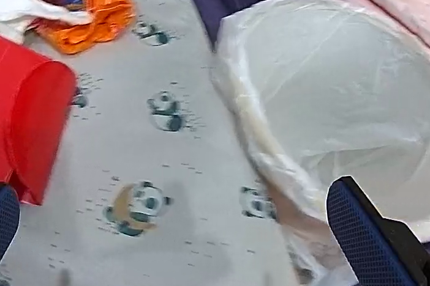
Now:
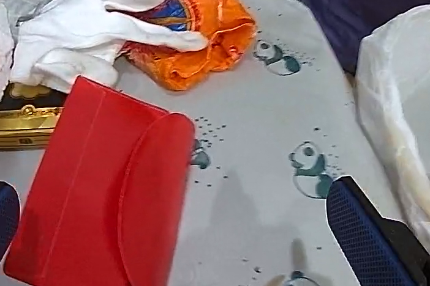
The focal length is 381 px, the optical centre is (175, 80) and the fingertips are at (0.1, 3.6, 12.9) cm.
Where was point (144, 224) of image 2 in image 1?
[31, 143]
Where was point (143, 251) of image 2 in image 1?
[29, 161]
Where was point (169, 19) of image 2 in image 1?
[72, 5]
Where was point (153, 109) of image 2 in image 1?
[41, 57]
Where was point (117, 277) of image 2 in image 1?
[10, 176]
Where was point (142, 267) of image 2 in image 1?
[29, 172]
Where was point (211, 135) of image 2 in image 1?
[90, 85]
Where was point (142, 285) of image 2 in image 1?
[28, 184]
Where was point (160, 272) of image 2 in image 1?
[42, 176]
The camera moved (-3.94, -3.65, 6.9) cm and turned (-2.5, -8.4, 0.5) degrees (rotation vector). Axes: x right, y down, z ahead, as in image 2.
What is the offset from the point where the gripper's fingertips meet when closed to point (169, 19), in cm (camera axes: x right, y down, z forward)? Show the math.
Match in image 1: (72, 5)
Lens distortion: too large to triangulate
Depth by eye ≈ 24.9 cm
Right of the camera = (x - centre x) × depth / focal length = (169 - 175) × 24.9 / 381 = -0.4 cm
Down from the camera = (y - centre y) × depth / focal length = (19 - 80) × 24.9 / 381 = -4.0 cm
From the fingertips = (right, down, depth) - fingertips = (-0.4, -4.0, 24.9) - (0.1, 3.6, 12.9) = (-0.5, -7.6, 12.0) cm
If I closed now, would that point be between the fingertips? no
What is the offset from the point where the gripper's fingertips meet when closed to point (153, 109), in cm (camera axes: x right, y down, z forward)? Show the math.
Match in image 1: (41, 57)
Lens distortion: small
With the camera's turn undone = (41, 57) rotated by (2.5, 8.4, -0.5) degrees = (101, 42)
Parallax in y = 42 - 109 = -67 px
Pixels from centre = 42 - 80 = -38 px
Depth = (focal length × move down - pixels from centre × move ahead) / parallax = (381 × (-3.65) - (-38) × 6.9) / (-67) = (-1390.65 - (-262.2)) / (-67) = -1128.45 / (-67) = 16.8 cm
Right of the camera = (x - centre x) × depth / focal length = (153 - 175) × 16.8 / 381 = -1.0 cm
Down from the camera = (y - centre y) × depth / focal length = (109 - 80) × 16.8 / 381 = 1.3 cm
From the fingertips = (right, down, depth) - fingertips = (-1.0, 1.3, 16.8) - (0.1, 3.6, 12.9) = (-1.1, -2.3, 3.9) cm
If I closed now, would that point be between the fingertips? no
